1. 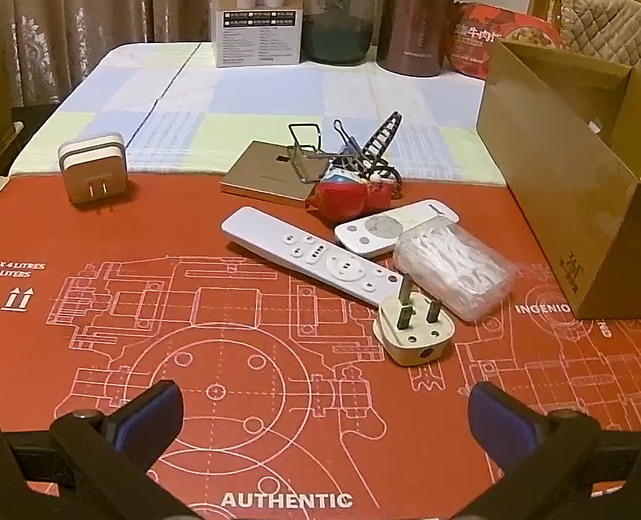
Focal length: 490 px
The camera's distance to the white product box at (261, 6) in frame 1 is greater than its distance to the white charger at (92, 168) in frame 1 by 25 centimeters.
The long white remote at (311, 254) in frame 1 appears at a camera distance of 37 centimeters.
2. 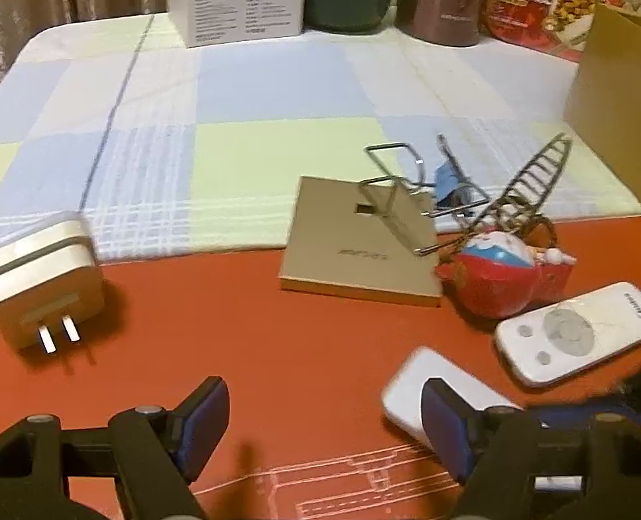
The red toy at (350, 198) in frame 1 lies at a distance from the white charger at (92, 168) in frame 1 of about 23 centimeters.
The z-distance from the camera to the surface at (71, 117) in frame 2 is 37 centimeters.
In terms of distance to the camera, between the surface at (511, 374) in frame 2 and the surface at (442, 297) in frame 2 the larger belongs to the surface at (442, 297) in frame 2.
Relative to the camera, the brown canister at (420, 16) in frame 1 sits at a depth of 68 centimeters.
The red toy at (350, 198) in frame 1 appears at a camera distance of 41 centimeters.
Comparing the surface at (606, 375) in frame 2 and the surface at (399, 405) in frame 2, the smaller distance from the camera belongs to the surface at (399, 405) in frame 2.
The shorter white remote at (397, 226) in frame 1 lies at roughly 41 centimeters from the camera.
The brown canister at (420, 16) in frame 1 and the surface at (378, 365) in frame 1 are 58 centimeters apart.
